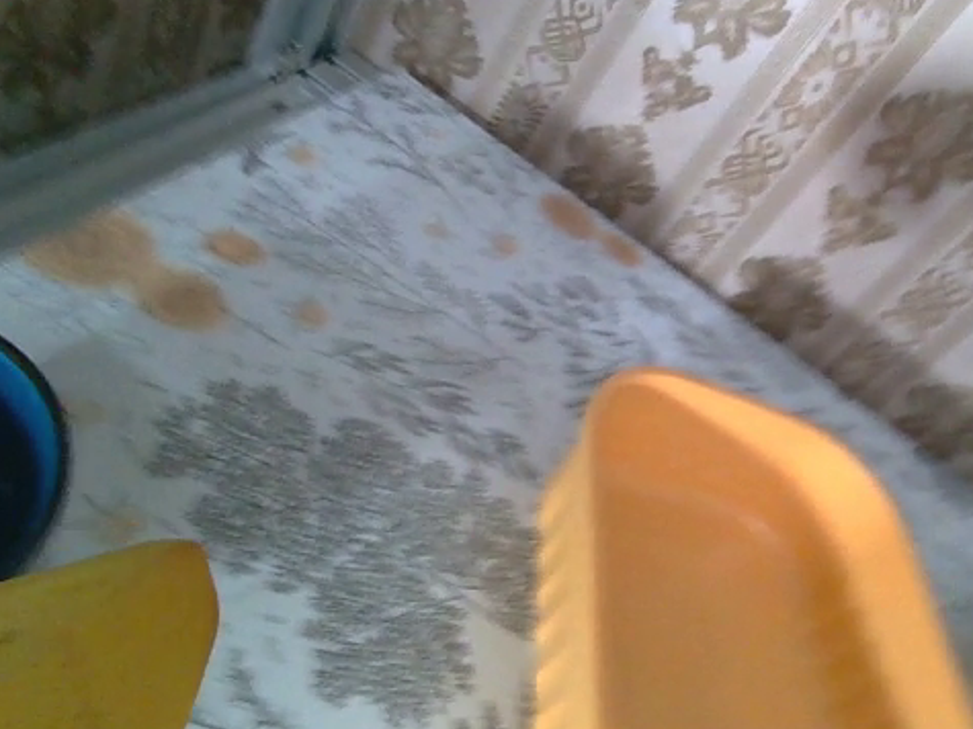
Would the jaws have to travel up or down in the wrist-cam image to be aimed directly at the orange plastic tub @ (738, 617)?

Down

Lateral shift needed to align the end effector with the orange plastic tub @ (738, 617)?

6.1 centimetres right

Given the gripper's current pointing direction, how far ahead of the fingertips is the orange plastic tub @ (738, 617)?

18.0 centimetres

